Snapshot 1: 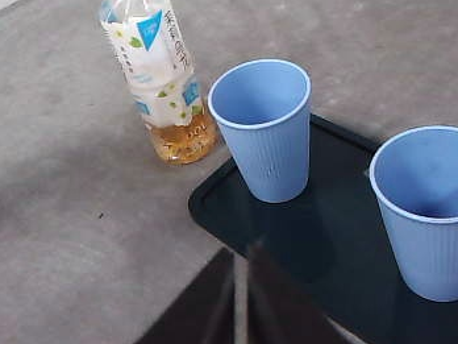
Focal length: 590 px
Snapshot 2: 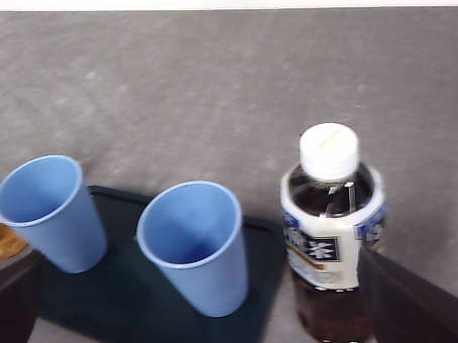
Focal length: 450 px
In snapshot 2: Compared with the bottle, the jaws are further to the left in the image.
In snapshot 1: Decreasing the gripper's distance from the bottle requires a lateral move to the left.
